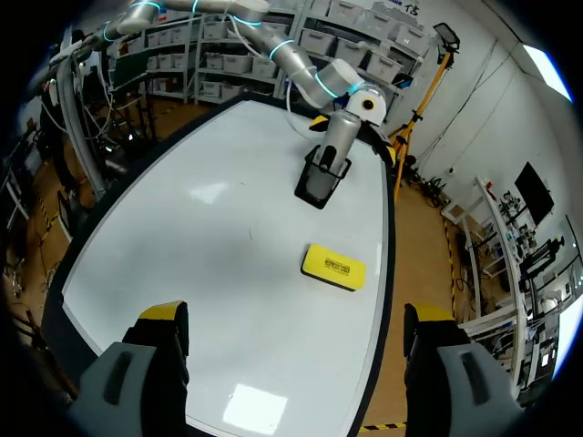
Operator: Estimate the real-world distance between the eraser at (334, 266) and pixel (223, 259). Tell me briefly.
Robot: Straight-line distance, the eraser at (334, 266) to pixel (223, 259): 0.182 metres.
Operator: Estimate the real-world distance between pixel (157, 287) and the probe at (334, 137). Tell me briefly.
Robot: Straight-line distance, pixel (157, 287) to the probe at (334, 137): 0.389 metres.
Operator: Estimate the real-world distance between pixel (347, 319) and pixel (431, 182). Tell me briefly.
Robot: Straight-line distance, pixel (347, 319) to pixel (431, 182): 2.838 metres.
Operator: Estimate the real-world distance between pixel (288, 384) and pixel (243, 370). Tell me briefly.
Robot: Straight-line distance, pixel (288, 384) to pixel (243, 370): 0.068 metres.
